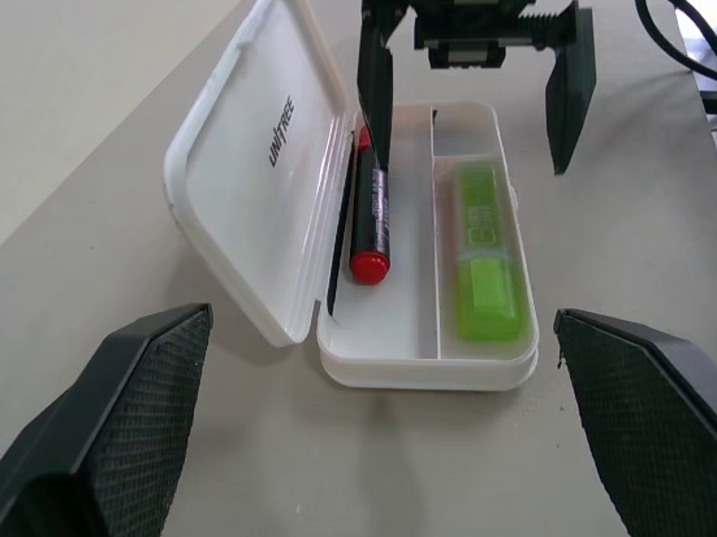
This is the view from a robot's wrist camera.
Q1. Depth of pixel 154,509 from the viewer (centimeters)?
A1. Close to 7.0 centimeters.

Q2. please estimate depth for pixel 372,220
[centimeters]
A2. Depth: 23.0 centimeters.

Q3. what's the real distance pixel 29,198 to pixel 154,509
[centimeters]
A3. I get 30.1 centimeters.

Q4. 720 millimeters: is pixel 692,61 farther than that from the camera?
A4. no

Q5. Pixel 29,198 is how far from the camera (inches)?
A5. About 12.0 inches.

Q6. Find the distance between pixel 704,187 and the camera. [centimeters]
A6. Estimated at 25.3 centimeters.

